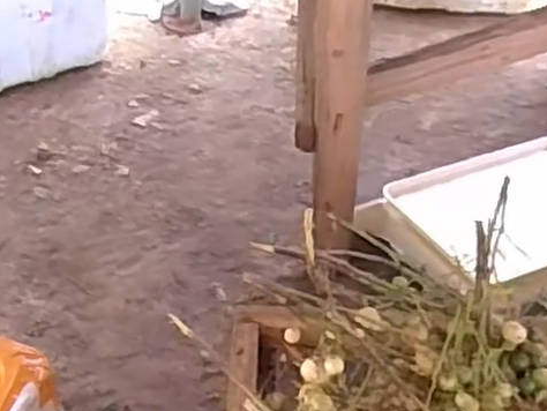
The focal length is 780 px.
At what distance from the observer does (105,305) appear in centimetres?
105.5

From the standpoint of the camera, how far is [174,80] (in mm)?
1528

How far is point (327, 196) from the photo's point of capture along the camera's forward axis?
3.413ft

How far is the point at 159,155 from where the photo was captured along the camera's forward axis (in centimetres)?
134.8

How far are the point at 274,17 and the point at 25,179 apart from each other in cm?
69.0

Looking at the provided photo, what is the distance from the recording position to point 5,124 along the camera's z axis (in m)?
1.368

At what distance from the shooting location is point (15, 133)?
135.0 cm

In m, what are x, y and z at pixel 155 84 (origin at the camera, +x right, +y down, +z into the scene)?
(-0.232, -0.233, 1.515)

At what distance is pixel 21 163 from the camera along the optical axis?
1295 millimetres

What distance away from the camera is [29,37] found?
55.58 inches

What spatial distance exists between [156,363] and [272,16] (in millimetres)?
942

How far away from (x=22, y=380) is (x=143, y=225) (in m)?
0.590

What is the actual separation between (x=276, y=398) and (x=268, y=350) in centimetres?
5.9

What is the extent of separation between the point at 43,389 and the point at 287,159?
0.782 metres

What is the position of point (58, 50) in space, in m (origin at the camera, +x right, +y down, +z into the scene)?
(-0.414, -0.298, 1.475)

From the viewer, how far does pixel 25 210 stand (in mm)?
1208

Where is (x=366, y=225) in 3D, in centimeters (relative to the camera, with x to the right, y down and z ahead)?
(12.8, 3.1, 114.5)
